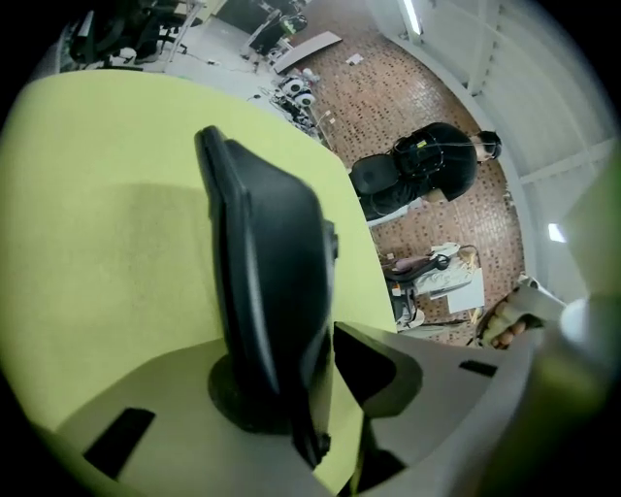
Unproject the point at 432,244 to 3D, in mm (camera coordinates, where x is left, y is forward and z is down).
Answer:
(-1733, 1791, -93)

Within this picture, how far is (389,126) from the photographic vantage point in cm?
175.8

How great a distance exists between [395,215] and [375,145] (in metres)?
1.251

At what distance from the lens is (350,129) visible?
211.8 cm

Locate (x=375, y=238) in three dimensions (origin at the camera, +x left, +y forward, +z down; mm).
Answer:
(-1010, 2277, -199)

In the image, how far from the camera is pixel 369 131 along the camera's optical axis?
1959mm

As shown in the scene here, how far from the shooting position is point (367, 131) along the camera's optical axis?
1.980m

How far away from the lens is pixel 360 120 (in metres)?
1.983

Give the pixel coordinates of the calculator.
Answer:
(267, 282)

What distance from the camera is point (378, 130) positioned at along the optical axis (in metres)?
1.870

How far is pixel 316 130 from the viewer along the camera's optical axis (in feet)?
7.962

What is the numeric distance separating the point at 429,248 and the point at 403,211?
0.710m

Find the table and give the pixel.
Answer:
(108, 244)

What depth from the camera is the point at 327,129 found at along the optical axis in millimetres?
2345
